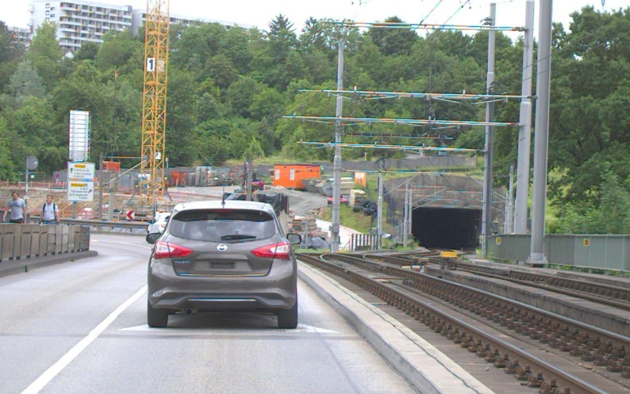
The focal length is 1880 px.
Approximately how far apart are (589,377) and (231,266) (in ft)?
17.4

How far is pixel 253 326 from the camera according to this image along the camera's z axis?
22.0 m

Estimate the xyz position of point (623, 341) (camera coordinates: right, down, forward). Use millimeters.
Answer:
(3371, 1567, 20644)

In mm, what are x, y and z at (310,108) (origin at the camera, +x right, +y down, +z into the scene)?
(-139, -3099, 66187)

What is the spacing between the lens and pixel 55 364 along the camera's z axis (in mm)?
16651

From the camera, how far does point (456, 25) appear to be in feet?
220

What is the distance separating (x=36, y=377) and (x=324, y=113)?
51095 millimetres

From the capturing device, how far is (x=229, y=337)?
2014 centimetres

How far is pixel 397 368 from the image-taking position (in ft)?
56.0

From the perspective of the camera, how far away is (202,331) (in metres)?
21.0

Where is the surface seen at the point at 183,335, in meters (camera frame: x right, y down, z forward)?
(-1.46, 1.52, 20.76)

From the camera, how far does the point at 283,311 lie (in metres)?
21.8

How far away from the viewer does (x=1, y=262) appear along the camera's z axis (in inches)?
1441

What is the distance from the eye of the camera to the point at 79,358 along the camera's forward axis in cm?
1743

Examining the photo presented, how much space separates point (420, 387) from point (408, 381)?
0.51 m
